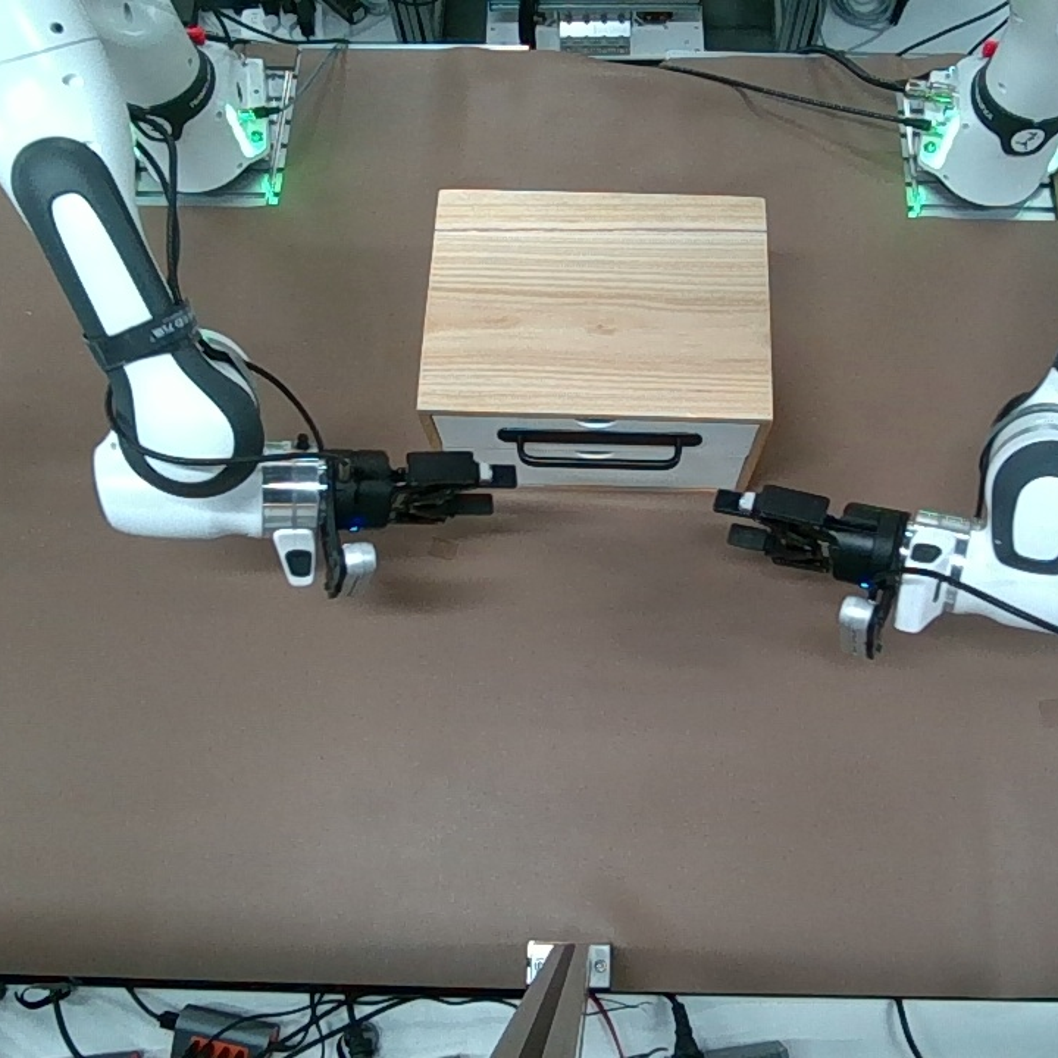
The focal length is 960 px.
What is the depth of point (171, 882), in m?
0.99
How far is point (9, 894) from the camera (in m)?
0.99
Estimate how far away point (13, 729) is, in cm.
104.7
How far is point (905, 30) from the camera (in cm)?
223.3
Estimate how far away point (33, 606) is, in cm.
109.1
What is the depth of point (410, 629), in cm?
108.1
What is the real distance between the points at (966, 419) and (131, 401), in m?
0.92
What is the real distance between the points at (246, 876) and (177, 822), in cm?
9.6
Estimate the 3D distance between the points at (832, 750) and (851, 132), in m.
0.83
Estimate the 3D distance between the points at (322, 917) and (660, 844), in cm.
35.5
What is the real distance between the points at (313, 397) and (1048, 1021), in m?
1.06
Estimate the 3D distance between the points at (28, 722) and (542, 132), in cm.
95.7
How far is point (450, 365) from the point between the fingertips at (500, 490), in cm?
13.3
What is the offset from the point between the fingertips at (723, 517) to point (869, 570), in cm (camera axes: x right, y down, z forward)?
11.8, 4.8, -7.7
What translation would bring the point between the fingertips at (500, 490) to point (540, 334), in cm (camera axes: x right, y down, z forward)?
3.8, -15.6, 1.8
